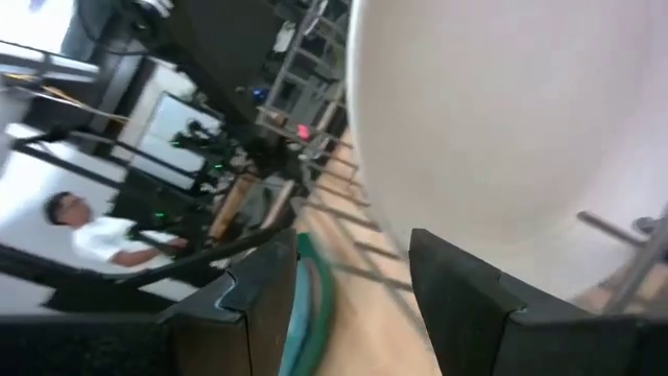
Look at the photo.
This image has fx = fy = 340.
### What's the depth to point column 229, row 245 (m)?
0.687

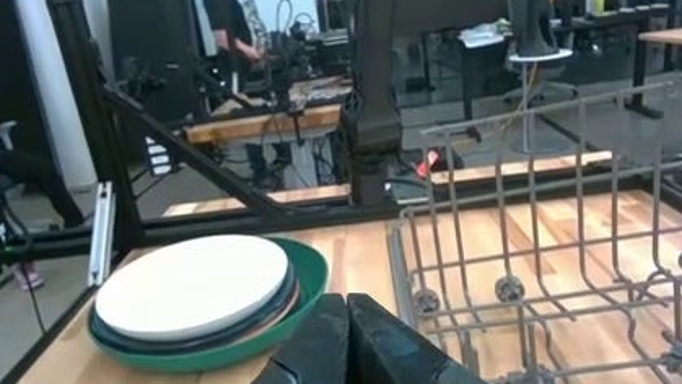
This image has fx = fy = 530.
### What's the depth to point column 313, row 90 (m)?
2.287

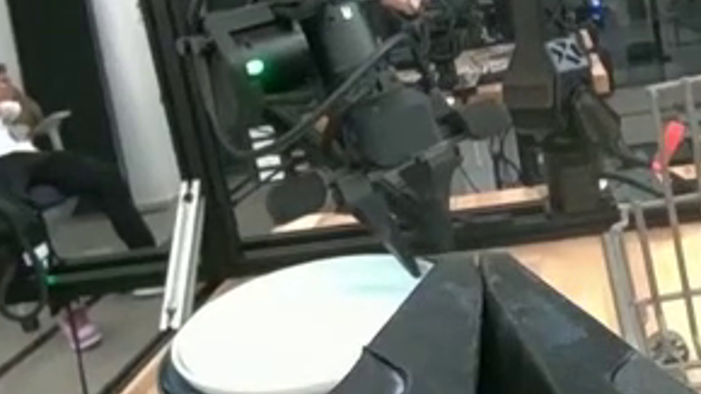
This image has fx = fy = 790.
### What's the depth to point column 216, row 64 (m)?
0.523

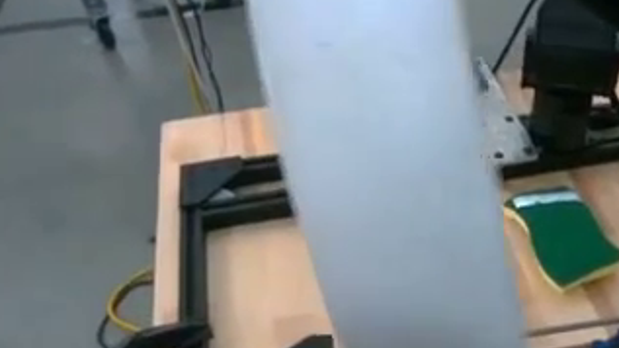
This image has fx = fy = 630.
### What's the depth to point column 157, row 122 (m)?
2.163

